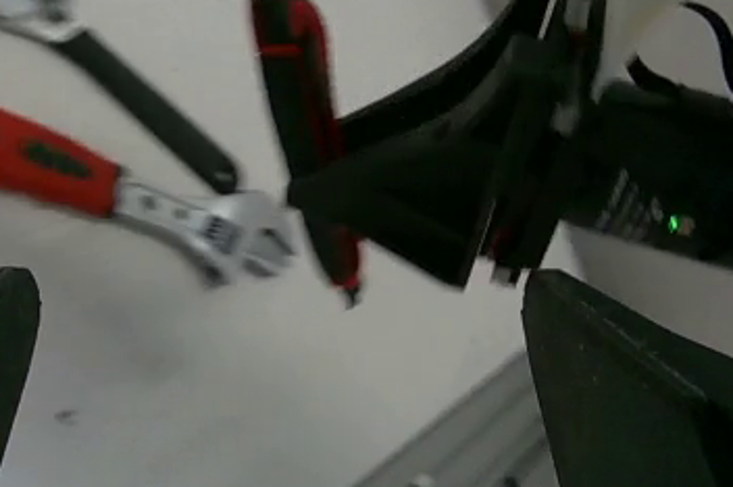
If you had to nudge the red-handled adjustable wrench at column 15, row 150 into the gripper's reach, which direction, right or left, in the camera frame would you nudge it? right
Going by the picture, should the black-handled wrench at column 107, row 69 be shifted right or left to make it less off-centre? right
To tow the black-handled wrench at column 107, row 69 further from the centre of the photo, which side of it should the rope be tied to, right or left? left
